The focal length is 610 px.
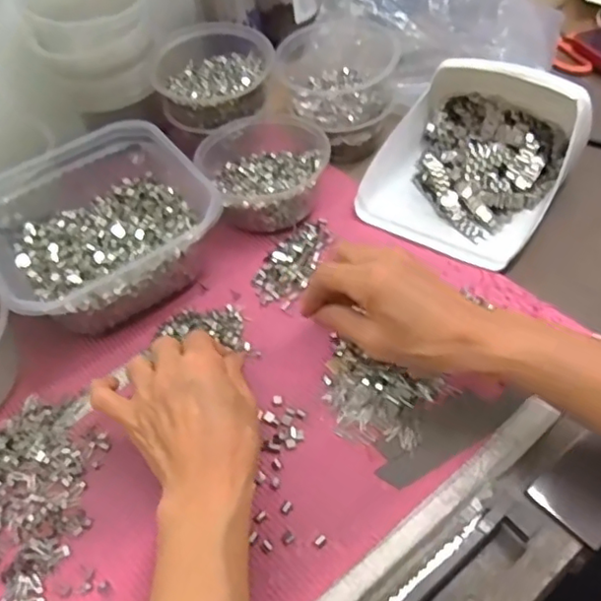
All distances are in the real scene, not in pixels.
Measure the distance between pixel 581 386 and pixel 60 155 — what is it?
0.44 meters

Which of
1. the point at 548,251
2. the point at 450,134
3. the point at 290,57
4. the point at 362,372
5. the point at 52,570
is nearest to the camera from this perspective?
the point at 52,570

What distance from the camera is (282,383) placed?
17.30 inches

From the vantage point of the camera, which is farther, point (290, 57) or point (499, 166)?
point (290, 57)

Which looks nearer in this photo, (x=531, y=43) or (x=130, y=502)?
(x=130, y=502)

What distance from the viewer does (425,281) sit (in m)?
0.37

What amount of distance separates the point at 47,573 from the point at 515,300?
37.1 cm

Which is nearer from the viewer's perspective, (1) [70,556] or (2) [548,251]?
(1) [70,556]

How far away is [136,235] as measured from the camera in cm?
52.5

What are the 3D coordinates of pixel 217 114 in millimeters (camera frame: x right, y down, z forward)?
(-77, -171, 560)

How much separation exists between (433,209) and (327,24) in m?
0.23

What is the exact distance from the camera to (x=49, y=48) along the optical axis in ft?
1.79

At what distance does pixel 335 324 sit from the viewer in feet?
1.36

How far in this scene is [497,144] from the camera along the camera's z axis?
1.745 ft

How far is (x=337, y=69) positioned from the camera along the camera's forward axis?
611 millimetres

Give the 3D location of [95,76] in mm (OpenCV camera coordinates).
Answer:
(-192, -210, 568)

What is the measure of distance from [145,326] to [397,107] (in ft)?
1.14

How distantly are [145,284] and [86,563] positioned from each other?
0.19 m

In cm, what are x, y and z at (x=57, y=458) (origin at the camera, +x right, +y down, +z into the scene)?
(-16.7, 10.9, 41.7)

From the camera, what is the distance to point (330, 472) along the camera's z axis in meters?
0.39

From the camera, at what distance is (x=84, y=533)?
0.39 metres

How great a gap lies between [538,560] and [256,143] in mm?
432

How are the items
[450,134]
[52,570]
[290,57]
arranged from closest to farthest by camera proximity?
[52,570]
[450,134]
[290,57]
